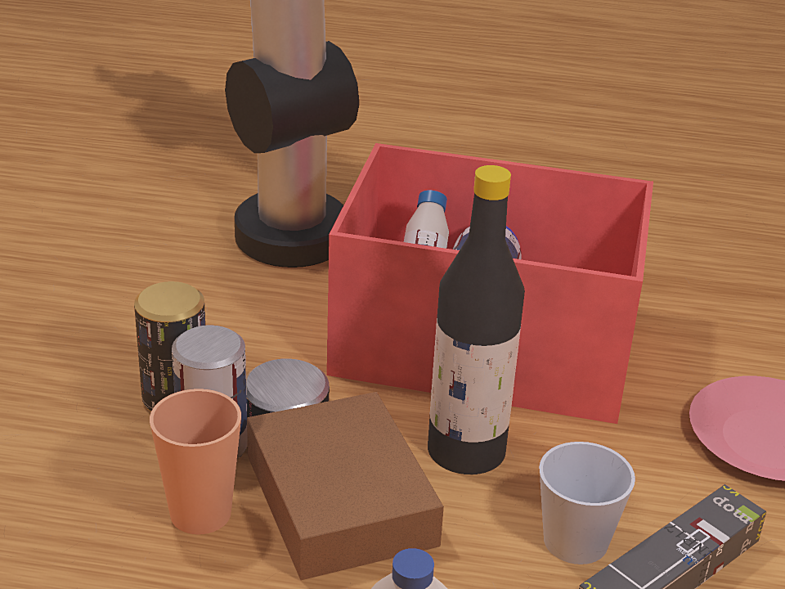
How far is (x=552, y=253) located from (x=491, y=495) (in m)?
0.337

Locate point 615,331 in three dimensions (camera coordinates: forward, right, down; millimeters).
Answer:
(1244, 213, 36)

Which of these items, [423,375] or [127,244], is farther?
[127,244]

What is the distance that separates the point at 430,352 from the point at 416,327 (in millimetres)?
32

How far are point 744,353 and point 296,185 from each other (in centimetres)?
53.1

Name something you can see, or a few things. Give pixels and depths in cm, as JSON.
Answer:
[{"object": "bottle", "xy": [477, 339], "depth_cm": 114.3}, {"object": "cup", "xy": [197, 465], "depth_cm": 109.3}]

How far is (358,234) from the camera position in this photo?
136.8 centimetres

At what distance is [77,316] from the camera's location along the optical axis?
141.7 cm

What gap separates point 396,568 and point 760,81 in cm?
133.0

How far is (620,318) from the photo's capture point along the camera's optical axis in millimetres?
1235

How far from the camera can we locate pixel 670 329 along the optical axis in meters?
1.445

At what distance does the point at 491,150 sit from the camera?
1.786 meters

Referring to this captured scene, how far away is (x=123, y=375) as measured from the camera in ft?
4.379

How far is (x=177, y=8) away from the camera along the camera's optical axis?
216.3cm

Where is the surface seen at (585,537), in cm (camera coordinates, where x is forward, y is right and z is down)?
(111.3, 16.4, 20.8)

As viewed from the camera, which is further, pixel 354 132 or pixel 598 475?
pixel 354 132

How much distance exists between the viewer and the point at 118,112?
1.834 metres

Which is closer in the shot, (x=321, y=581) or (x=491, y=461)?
(x=321, y=581)
